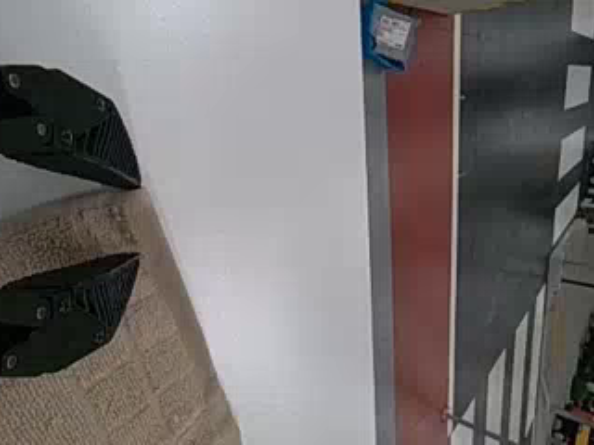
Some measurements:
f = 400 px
what depth is point (160, 186) at Answer: The camera is 0.21 m from point (160, 186).
what depth is point (557, 132) at Answer: The camera is 5.17 m from point (557, 132).
what depth is point (442, 373) at Answer: The camera is 2.97 m from point (442, 373).
